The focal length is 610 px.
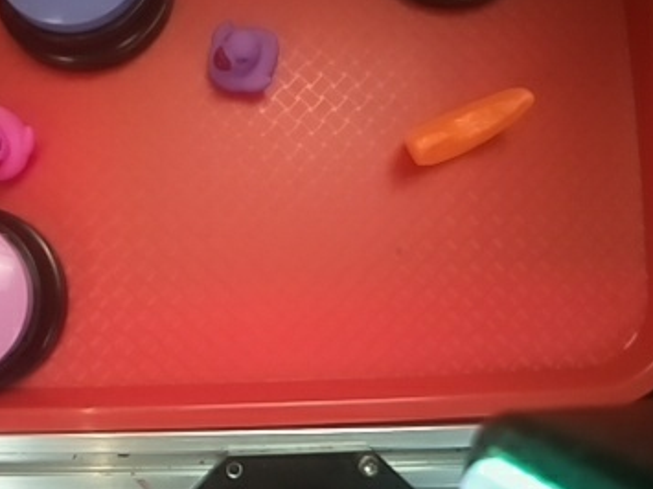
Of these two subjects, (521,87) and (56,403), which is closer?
(56,403)

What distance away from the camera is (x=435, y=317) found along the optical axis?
295 millimetres

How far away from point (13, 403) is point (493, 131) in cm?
25.4

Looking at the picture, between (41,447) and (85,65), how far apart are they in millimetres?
180

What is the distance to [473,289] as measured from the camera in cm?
29.9

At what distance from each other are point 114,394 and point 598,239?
245mm

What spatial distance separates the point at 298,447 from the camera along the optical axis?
10.73 inches

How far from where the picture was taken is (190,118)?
0.288 m

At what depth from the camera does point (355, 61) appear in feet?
0.997

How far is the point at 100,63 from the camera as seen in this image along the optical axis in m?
0.279

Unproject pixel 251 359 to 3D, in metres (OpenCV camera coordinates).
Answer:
(-0.034, 0.053, 0.280)

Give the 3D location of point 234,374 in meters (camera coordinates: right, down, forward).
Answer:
(-0.042, 0.060, 0.278)

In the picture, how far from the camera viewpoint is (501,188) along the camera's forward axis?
30.7 cm

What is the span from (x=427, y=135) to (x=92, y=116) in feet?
0.509

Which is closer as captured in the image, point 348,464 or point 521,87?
point 348,464

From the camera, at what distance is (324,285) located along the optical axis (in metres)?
0.289

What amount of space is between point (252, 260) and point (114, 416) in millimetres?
96

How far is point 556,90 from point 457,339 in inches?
5.27

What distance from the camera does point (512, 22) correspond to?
12.56 inches

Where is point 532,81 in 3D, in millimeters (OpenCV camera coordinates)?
(102, -81, 317)
